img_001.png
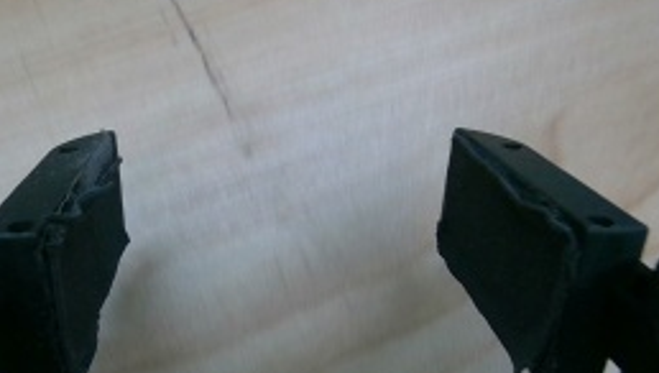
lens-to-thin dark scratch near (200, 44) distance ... 5.4 inches
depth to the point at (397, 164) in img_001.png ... 5.2 inches
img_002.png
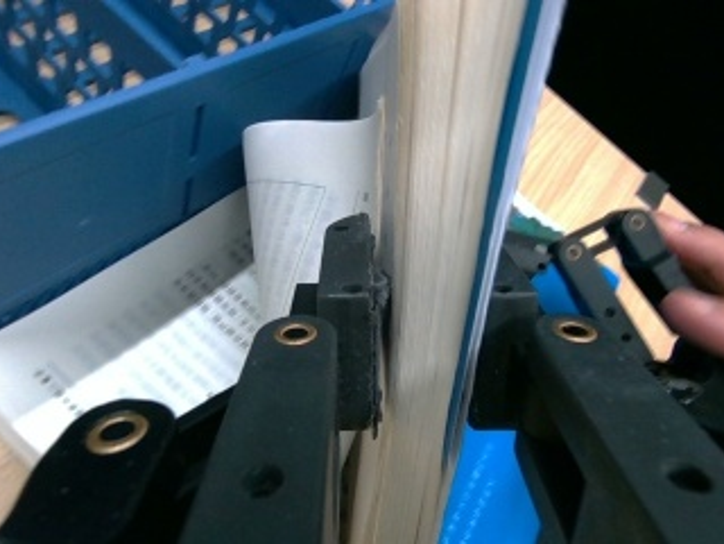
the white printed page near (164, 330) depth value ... 7.2 inches
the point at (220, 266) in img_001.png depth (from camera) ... 4.5 inches
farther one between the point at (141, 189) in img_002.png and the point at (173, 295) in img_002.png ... the point at (173, 295) in img_002.png
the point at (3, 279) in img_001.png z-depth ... 2.6 inches
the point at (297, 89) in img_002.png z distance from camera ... 7.6 inches
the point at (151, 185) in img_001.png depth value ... 4.7 inches
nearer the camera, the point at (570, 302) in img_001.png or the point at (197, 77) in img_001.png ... the point at (570, 302) in img_001.png
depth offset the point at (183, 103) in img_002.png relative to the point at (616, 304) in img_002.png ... -0.9 inches
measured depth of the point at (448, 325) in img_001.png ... 4.6 inches
